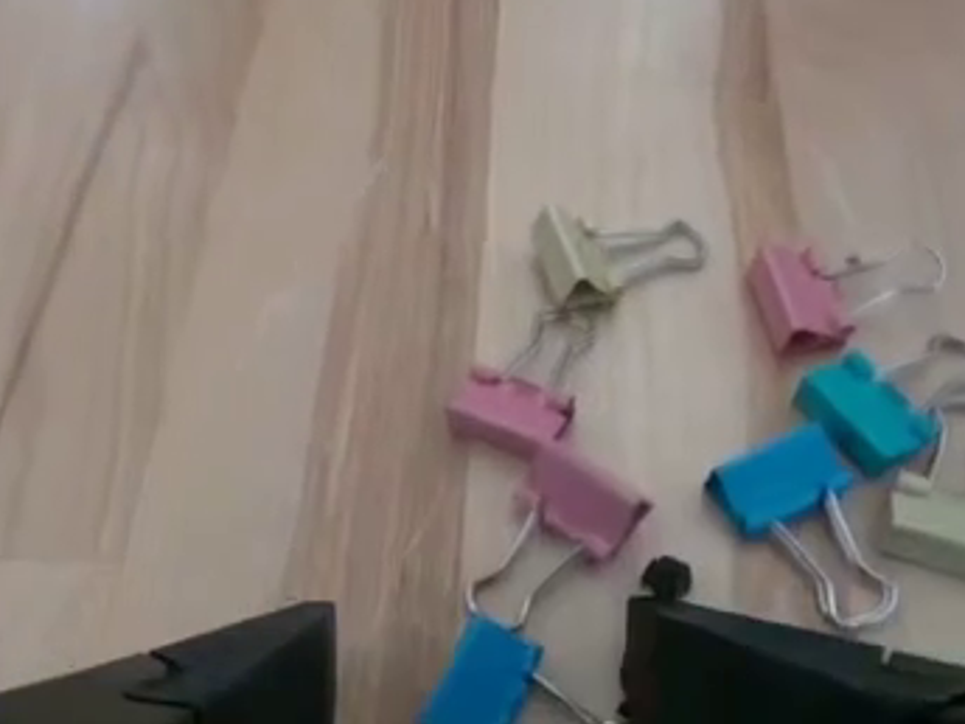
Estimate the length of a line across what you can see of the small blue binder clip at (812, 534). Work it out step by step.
True span ≈ 2.4 cm
Edges: (758, 448), (869, 623)
Span in pixels = sqrt((869 - 758)^2 + (623 - 448)^2) = 207 px
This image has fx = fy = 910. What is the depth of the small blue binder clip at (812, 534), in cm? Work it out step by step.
Distance from the camera = focal length * true span / span in pixels = 910 * 2.4 / 207 = 10.6 cm
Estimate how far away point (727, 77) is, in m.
0.144
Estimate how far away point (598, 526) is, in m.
0.110
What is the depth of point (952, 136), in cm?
13.5
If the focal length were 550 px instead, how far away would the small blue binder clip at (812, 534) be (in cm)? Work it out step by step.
Distance from the camera = focal length * true span / span in pixels = 550 * 2.4 / 207 = 6.4 cm
